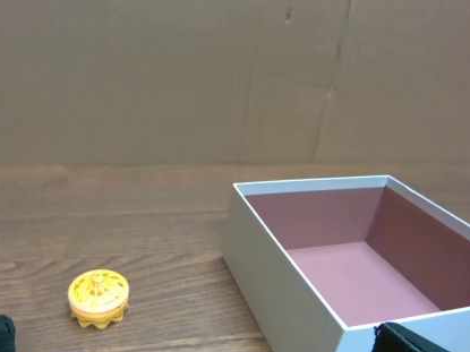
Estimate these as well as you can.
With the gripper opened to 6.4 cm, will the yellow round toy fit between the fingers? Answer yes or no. Yes
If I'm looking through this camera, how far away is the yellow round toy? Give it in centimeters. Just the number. 31.8
